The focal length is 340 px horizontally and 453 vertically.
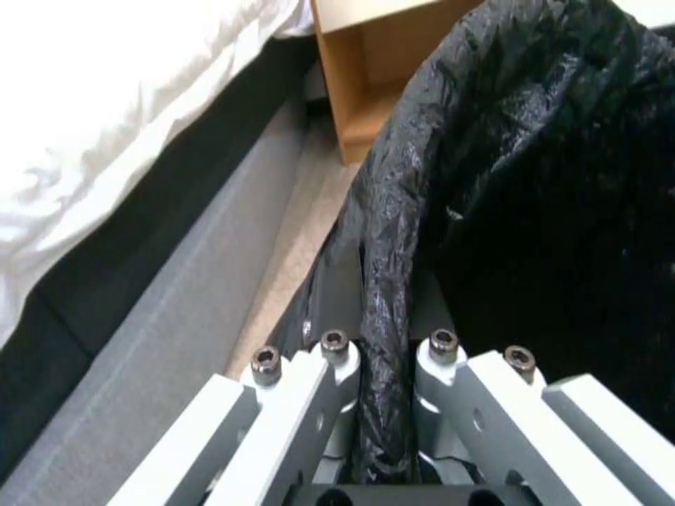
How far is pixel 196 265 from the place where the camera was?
0.581 metres

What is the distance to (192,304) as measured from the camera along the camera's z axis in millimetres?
567

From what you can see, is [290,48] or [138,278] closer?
[138,278]

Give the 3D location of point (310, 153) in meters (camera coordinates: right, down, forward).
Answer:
(-0.093, -0.246, 1.102)

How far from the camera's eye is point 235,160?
70.4 cm

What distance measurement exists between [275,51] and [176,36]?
381 millimetres

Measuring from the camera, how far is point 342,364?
0.311ft

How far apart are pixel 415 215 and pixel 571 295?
0.473ft

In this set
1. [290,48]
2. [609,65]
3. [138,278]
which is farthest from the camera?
[290,48]

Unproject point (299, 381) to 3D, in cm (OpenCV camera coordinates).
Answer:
(-1.0, 2.2, 8.3)

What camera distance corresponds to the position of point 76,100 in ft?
1.223

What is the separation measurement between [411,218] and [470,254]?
8.7cm

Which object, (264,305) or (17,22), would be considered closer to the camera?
(17,22)

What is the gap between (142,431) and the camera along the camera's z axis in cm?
48.0

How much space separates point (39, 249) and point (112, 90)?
156mm

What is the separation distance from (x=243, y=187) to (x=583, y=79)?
651 millimetres

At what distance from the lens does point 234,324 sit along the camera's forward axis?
66.6 centimetres

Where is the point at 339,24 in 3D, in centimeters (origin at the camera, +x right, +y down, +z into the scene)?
(0.0, -41.0, 81.2)

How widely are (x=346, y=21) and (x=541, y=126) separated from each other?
75.7 cm

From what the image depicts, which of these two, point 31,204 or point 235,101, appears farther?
point 235,101

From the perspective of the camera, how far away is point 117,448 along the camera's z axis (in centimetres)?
44.8

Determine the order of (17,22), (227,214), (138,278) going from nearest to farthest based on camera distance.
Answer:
(17,22) → (138,278) → (227,214)

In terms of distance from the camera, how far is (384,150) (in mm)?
118
